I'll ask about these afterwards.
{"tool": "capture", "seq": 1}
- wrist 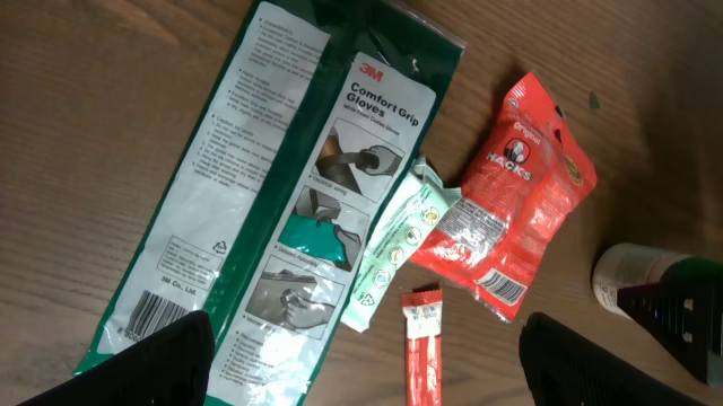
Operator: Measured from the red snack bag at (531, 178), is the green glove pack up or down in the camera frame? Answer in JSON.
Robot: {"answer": "up"}
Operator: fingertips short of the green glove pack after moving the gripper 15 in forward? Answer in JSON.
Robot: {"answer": false}
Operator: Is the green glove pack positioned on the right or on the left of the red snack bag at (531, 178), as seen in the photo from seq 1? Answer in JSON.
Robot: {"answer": "left"}
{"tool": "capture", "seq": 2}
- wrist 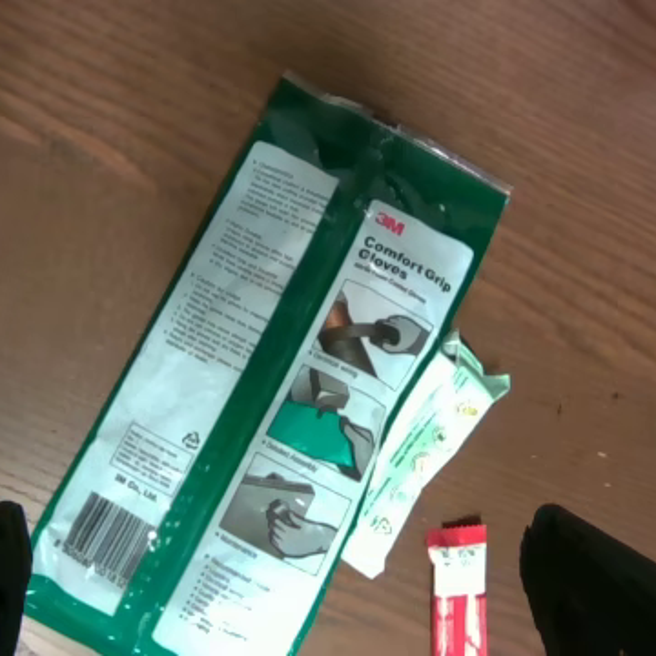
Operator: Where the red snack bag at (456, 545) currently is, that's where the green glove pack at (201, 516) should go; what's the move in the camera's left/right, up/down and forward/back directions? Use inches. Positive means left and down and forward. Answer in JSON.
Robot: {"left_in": -5.2, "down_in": 1.1, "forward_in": 1.6}
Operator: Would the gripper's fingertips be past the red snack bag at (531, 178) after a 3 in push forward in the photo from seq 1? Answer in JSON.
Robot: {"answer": false}
